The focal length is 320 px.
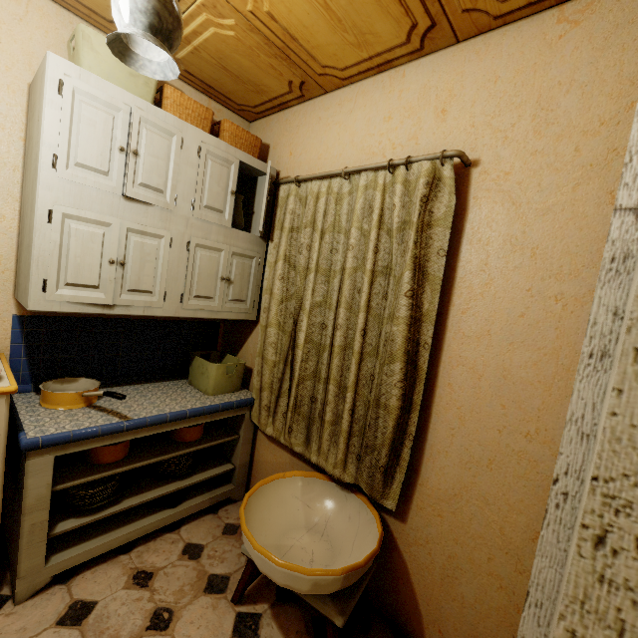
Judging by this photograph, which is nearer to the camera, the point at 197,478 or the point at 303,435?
the point at 303,435

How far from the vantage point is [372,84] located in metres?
1.86

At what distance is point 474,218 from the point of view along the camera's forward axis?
1.47 m

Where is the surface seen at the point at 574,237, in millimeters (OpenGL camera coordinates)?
(985, 313, -1229)

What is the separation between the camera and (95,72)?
155 cm

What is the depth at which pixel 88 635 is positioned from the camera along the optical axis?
1.40 m

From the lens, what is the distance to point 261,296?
8.04ft

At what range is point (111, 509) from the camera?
1.76m

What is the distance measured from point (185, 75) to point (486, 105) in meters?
1.90

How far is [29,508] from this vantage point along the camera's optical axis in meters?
1.45

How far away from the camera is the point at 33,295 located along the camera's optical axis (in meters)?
1.45

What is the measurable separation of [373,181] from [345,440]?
1413 millimetres

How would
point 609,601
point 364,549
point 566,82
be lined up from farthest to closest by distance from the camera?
point 364,549
point 566,82
point 609,601

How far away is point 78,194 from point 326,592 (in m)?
2.07

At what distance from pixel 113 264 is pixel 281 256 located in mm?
967

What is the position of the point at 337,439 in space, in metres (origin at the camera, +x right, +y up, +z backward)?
(0.11, -0.69, -1.82)

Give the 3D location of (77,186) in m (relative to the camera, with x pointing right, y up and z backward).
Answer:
(-1.14, 0.62, -1.50)

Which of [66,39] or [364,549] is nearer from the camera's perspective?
[364,549]

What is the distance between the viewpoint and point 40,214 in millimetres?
1421

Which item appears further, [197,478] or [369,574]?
[197,478]

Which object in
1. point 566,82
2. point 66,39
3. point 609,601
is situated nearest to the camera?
point 609,601

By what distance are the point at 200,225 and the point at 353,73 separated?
1.27 meters

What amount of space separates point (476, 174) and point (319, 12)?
3.46 ft
